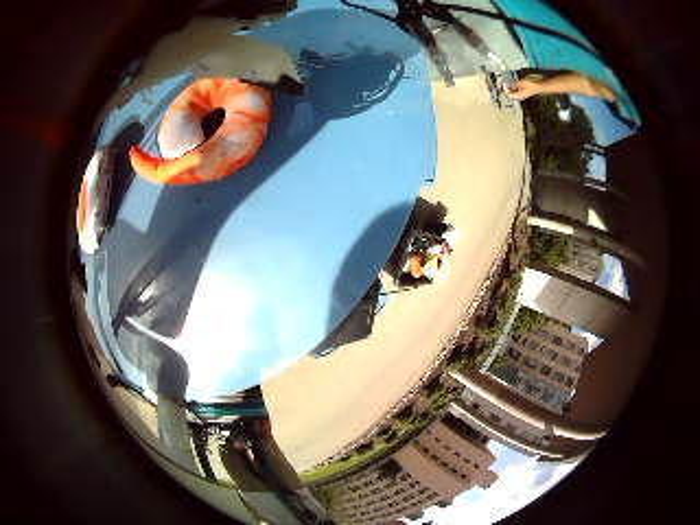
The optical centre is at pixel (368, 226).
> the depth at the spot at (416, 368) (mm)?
2653 mm
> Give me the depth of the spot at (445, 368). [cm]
347.2 cm
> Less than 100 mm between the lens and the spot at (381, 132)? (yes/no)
no
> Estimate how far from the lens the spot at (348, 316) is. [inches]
24.6 in
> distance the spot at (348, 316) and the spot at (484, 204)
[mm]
2844 mm
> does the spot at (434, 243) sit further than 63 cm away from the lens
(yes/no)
yes
